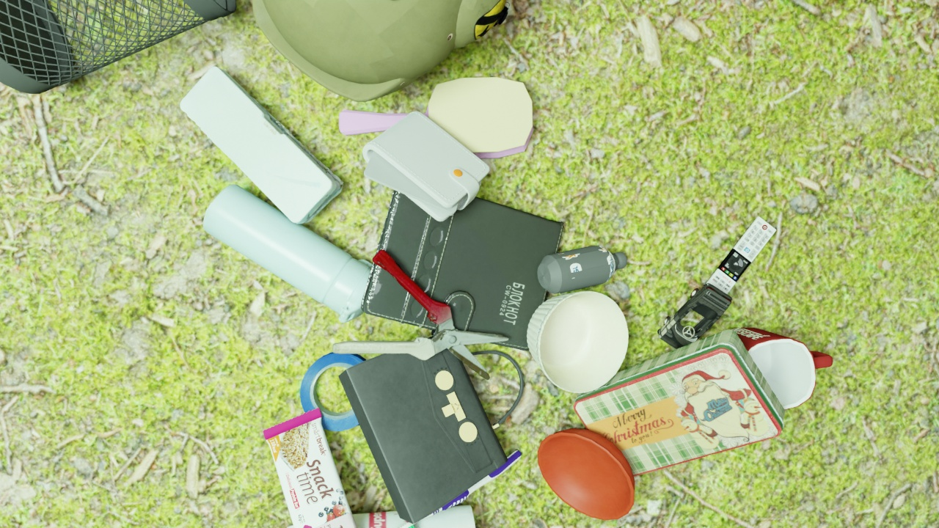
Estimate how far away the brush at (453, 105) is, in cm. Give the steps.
Opposite edges: (338, 117), (533, 118)
True span across the view ≈ 22.6 cm
Span in the image = √((533 - 338)² + (118 - 117)²) = 195 px
Focal length ≈ 670 px
Depth = focal length × true span / span in the image = 670 × 22.6 / 195 = 77.7 cm
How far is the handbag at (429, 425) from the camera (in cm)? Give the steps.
Opposite edges: (379, 354), (462, 495)
True span across the view ≈ 18.8 cm
Span in the image = √((462 - 379)² + (495 - 354)²) = 164 px
Depth = focal length × true span / span in the image = 670 × 18.8 / 164 = 76.8 cm
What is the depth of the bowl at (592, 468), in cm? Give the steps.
Opposite edges: (541, 474), (633, 474)
True span across the view ≈ 10.6 cm
Span in the image = 633 - 541 = 92 px
Depth = focal length × true span / span in the image = 670 × 10.6 / 92 = 77.2 cm
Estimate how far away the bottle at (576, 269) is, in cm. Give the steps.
Opposite edges: (537, 277), (626, 259)
True span across the view ≈ 10.6 cm
Span in the image = √((626 - 537)² + (277 - 259)²) = 91 px
Depth = focal length × true span / span in the image = 670 × 10.6 / 91 = 78.0 cm
